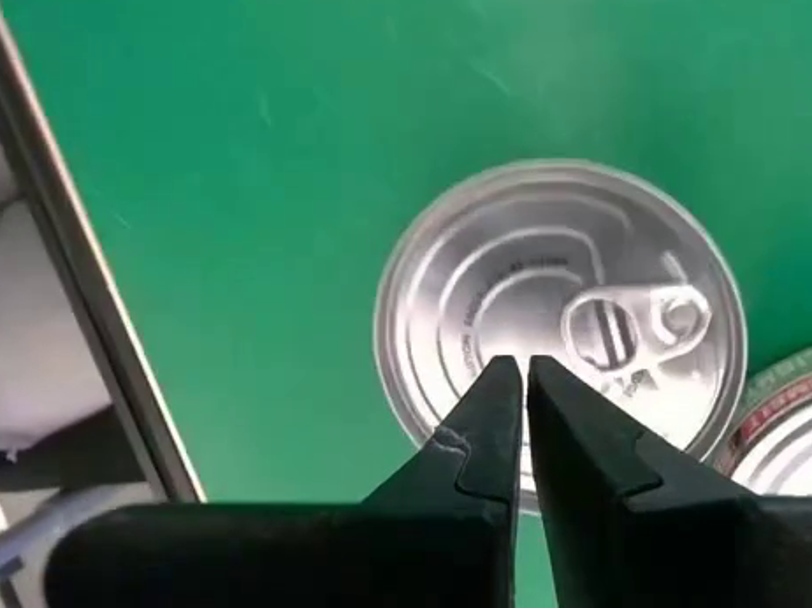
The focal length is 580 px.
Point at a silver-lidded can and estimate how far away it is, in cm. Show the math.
Position in the image: (554, 262)
Endpoints: (377, 296), (743, 314)
Span in pixels = √((743 - 377)² + (314 - 296)²) = 366 px
Physical span ≈ 8.3 cm
Depth = focal length · physical span / span in pixels = 580 · 8.3 / 366 = 13.2 cm
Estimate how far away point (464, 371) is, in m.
0.142
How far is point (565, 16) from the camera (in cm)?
14.6
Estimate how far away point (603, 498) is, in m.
0.062
